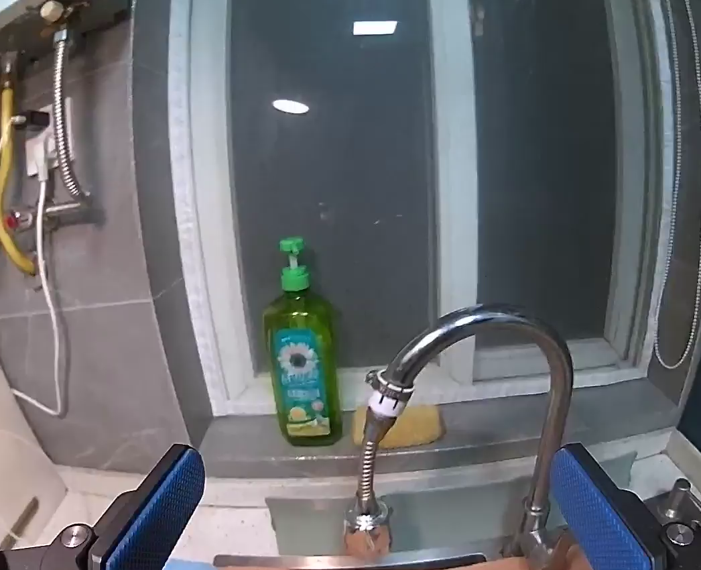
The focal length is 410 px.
[request] Point column 387, row 377 is less than 10 cm from camera, true?
a: No
b: Yes
[reply] a
[request] distance from camera to point column 288, row 354?
a: 102 cm
b: 51 cm
c: 25 cm
d: 12 cm
[reply] b
[request] Is point column 181, row 412 out past 70 cm from the camera?
a: No
b: Yes
[reply] a
[request] What's the distance from my viewpoint to point column 657, row 513?
a: 81 cm
b: 41 cm
[reply] b
[request] how far away is point column 471, row 147 from the camera in this shot
a: 39 cm
b: 55 cm
c: 77 cm
[reply] b
[request] Would you say point column 194, row 389 sits under 30 cm away from the camera?
a: Yes
b: No
[reply] b
[request] How far into the scene is point column 476, row 155, counting from the camera?
a: 55 cm
b: 90 cm
c: 148 cm
[reply] a
